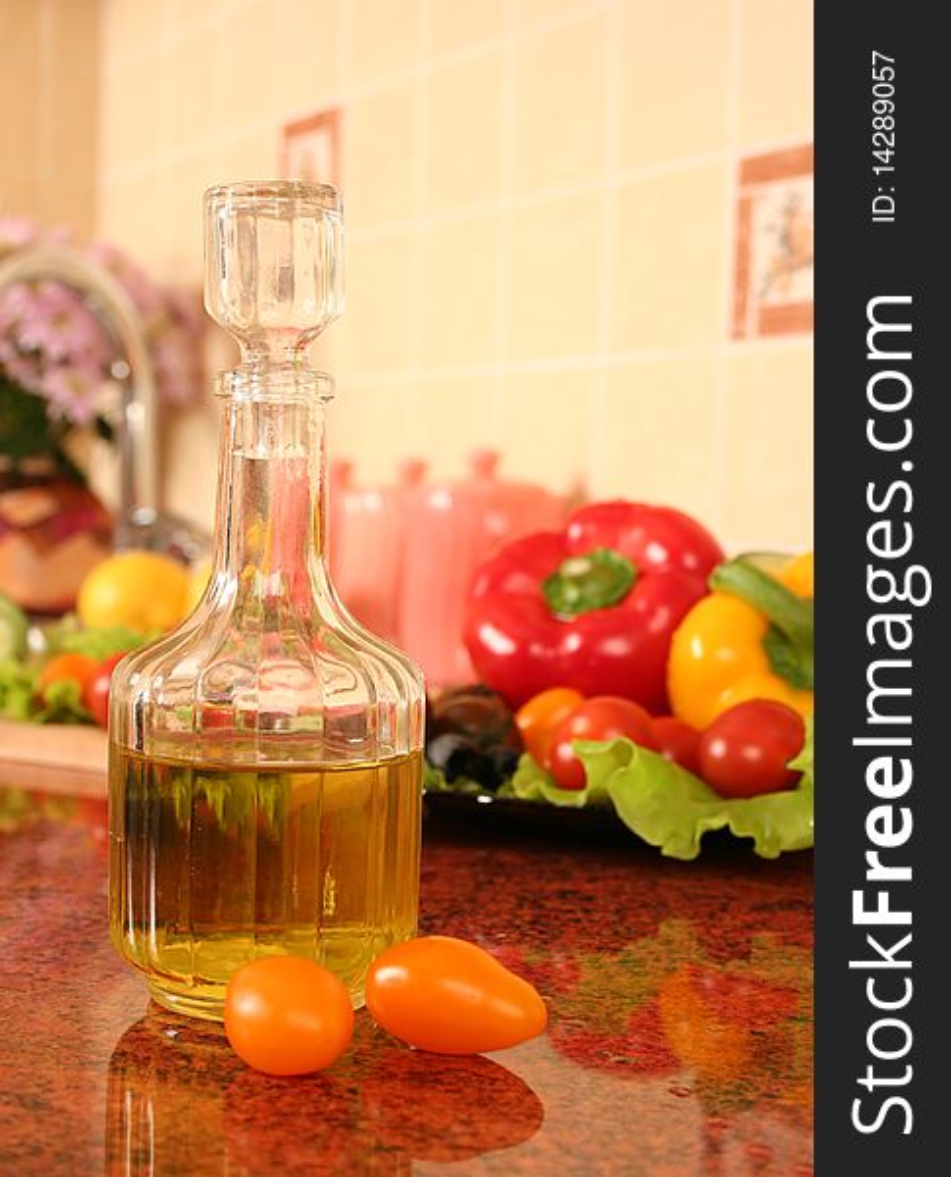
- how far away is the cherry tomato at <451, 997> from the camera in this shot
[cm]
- Approx. 65.5 cm.
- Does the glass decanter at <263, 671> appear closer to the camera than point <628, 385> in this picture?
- Yes.
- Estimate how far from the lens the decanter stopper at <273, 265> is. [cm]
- Approx. 67.8 cm.
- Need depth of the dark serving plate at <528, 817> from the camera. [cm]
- Approx. 90.4 cm.
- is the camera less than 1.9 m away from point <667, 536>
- Yes.
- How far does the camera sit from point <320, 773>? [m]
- Approx. 0.679 m.
